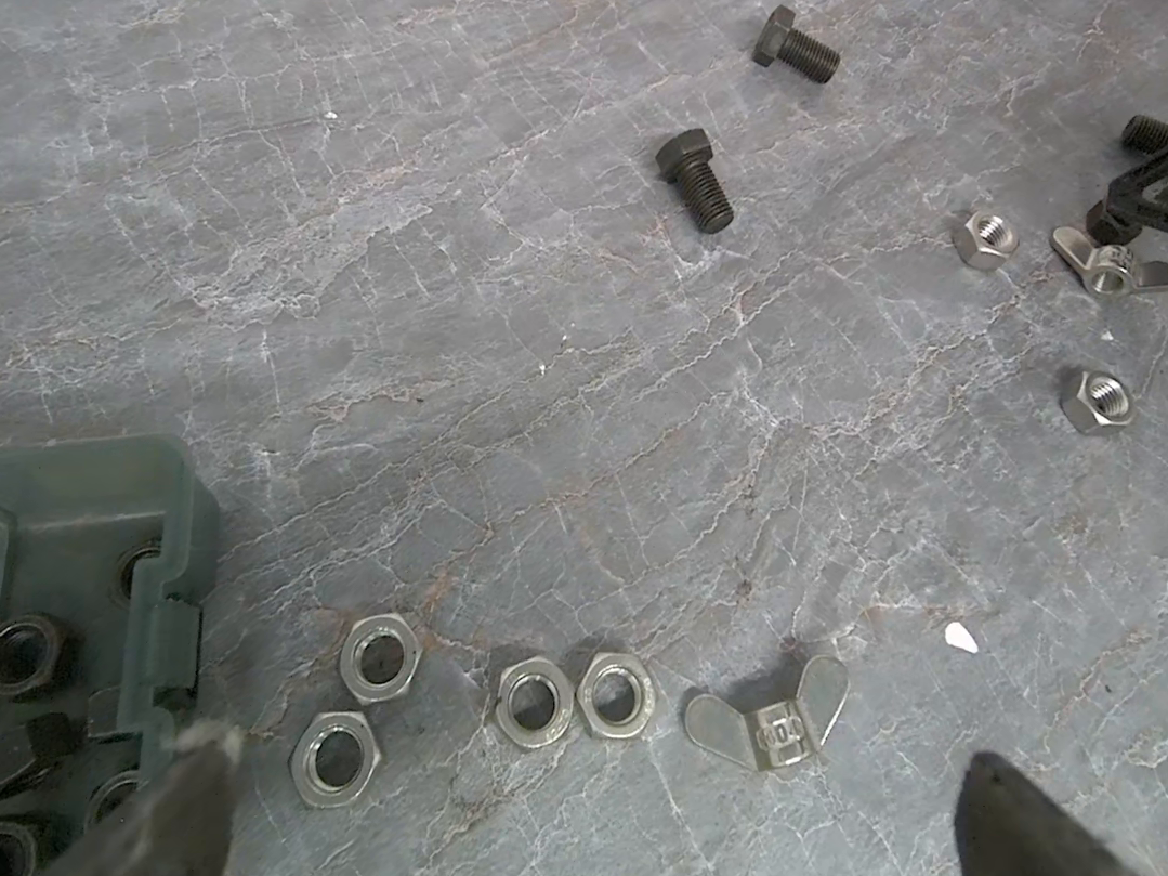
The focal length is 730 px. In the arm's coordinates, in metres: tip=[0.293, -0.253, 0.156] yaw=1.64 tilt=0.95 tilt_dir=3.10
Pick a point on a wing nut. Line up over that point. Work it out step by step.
Wing nut: at (766, 726)
Where the gripper would land: (508, 775)
Offset right in the picture ~ 0.080 m
Offset up in the picture ~ 0.012 m
Picture right, in the arm's axes = (cos(yaw), sin(yaw)) = (cos(1.64), sin(1.64)) = (-0.069, 0.998)
Picture up, in the arm's axes = (-sin(yaw), cos(yaw)) = (-0.998, -0.069)
Move = offset right * picture right + offset up * picture up = 0.080 * (-0.069, 0.998) + 0.012 * (-0.998, -0.069) = (-0.017, 0.079) m
New position = tip + move = (0.293, -0.253) + (-0.017, 0.079) = (0.276, -0.174) m
Distance to move = sqrt((-0.017)**2 + 0.079**2) = 0.081 m
Already lined up (within 0.02 m)? 0.081 >= 0.02, so no
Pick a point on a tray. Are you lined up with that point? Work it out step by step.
Tray: at (171, 514)
Where the gripper would land: (508, 775)
Offset right in the picture ~ -0.098 m
Offset up in the picture ~ 0.059 m
Picture right, in the arm's axes = (cos(yaw), sin(yaw)) = (cos(1.64), sin(1.64)) = (-0.069, 0.998)
Picture up, in the arm's axes = (-sin(yaw), cos(yaw)) = (-0.998, -0.069)
Move = offset right * picture right + offset up * picture up = -0.098 * (-0.069, 0.998) + 0.059 * (-0.998, -0.069) = (-0.052, -0.102) m
New position = tip + move = (0.293, -0.253) + (-0.052, -0.102) = (0.241, -0.355) m
Distance to move = sqrt((-0.052)**2 + (-0.102)**2) = 0.114 m
Lined up (within 0.02 m)? 0.114 >= 0.02, so no
